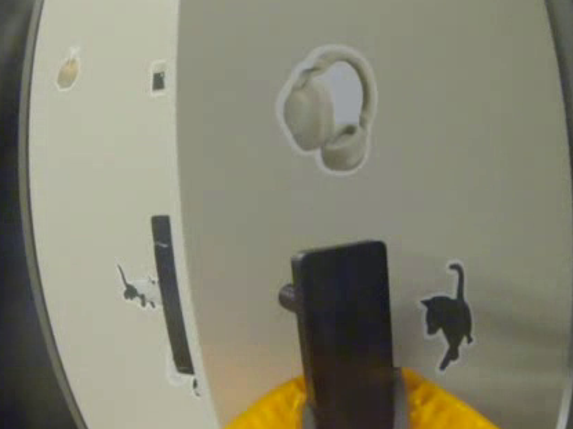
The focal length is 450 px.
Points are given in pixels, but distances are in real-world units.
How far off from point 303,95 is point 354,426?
13.0cm

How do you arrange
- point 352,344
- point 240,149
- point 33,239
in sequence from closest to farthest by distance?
point 352,344 < point 240,149 < point 33,239

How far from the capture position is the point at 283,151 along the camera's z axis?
158 millimetres

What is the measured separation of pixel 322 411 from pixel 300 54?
141 millimetres

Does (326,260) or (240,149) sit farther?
(240,149)

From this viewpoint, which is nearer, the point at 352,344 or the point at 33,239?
the point at 352,344

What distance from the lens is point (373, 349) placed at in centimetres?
12.2

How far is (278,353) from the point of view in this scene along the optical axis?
0.154 metres

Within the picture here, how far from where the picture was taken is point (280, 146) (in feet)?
0.517

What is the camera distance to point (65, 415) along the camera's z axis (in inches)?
39.05

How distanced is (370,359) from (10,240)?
104.7cm

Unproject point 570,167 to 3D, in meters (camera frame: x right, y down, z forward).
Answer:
(0.180, -0.032, 0.238)

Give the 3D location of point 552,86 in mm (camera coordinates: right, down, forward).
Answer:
(165, -91, 229)

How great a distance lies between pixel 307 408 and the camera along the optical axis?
12.1 cm

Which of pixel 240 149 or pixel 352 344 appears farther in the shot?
pixel 240 149

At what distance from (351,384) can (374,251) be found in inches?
1.78

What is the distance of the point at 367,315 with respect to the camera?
12.2 cm

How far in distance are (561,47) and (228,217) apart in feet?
0.808

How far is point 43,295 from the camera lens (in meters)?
0.423

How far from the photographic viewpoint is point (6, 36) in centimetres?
76.3

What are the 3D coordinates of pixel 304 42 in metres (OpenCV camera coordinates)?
(0.005, -0.075, 0.159)

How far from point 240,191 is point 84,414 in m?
0.460

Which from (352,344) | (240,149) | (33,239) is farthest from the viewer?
(33,239)
